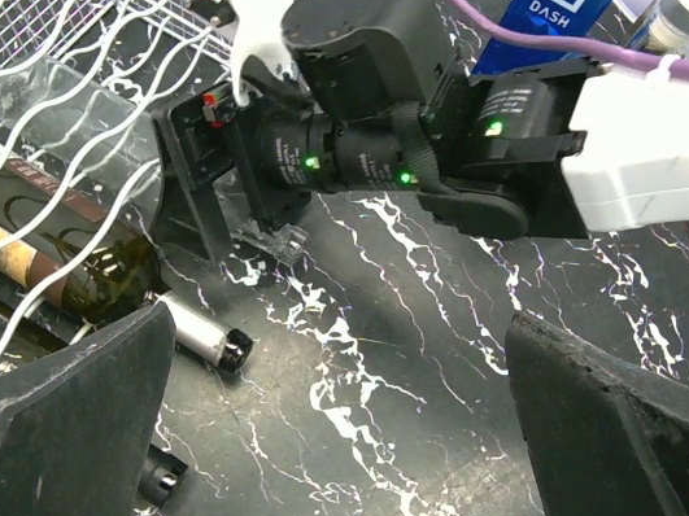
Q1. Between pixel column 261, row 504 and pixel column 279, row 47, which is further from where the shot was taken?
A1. pixel column 261, row 504

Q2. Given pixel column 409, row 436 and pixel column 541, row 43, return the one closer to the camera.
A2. pixel column 541, row 43

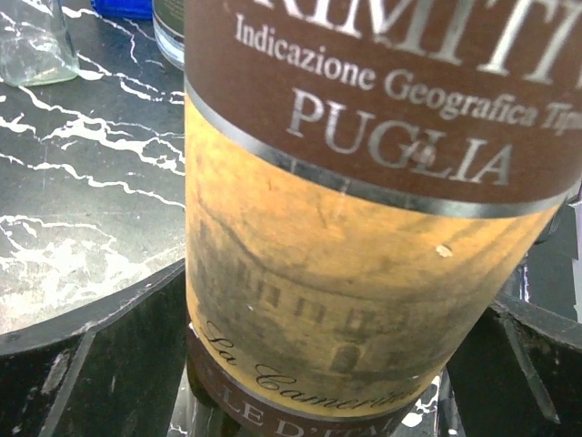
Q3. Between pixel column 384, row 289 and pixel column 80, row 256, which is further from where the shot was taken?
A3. pixel column 80, row 256

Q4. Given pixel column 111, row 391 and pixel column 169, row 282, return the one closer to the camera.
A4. pixel column 111, row 391

